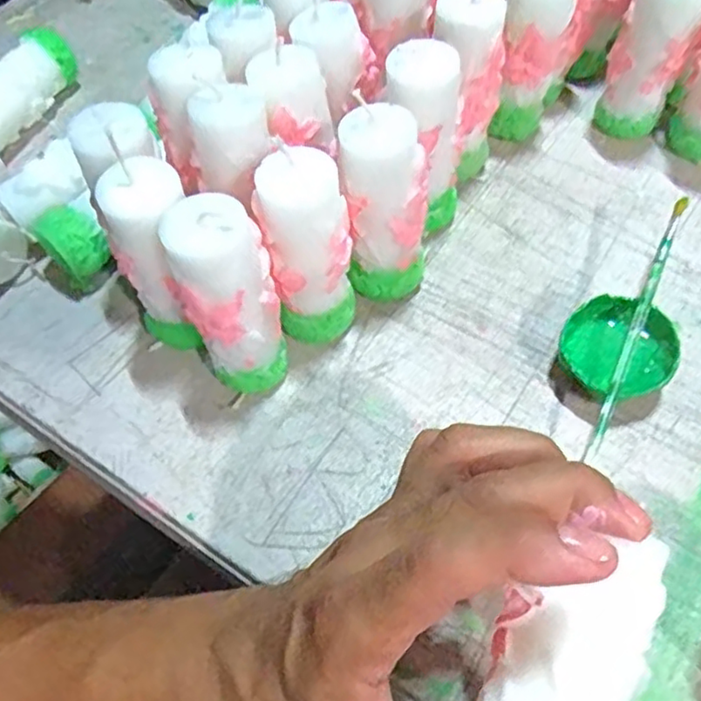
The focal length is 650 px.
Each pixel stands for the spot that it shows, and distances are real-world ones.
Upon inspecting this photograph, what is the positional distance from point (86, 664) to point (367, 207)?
0.235m

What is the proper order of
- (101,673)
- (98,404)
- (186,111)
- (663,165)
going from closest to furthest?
1. (101,673)
2. (186,111)
3. (98,404)
4. (663,165)

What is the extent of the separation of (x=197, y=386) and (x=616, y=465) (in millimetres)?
217

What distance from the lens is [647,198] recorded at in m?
0.405

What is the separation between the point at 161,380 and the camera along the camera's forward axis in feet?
1.160

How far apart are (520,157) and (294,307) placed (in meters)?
0.204

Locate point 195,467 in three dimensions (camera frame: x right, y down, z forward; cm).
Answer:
(-7.8, 5.9, 32.6)

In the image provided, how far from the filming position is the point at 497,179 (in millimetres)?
422

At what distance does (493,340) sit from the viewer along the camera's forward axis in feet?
1.161

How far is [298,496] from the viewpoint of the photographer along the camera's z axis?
31.5 cm

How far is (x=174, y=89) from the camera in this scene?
0.315 metres

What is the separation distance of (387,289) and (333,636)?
20.9 cm

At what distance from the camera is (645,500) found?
30.4 centimetres

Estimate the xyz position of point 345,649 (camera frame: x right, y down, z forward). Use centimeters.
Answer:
(-0.1, 8.7, 19.0)

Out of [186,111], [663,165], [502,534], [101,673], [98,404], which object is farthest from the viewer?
[663,165]

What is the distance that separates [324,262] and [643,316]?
16.1 cm

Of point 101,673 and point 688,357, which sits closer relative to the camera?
point 101,673

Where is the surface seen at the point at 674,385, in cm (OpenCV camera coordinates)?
(16.6, 1.8, 33.4)

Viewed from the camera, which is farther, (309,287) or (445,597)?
(309,287)

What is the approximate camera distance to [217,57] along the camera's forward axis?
1.096 ft

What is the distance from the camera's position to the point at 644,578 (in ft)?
0.653

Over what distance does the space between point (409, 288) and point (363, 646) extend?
0.219 meters

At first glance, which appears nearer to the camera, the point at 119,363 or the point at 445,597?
the point at 445,597
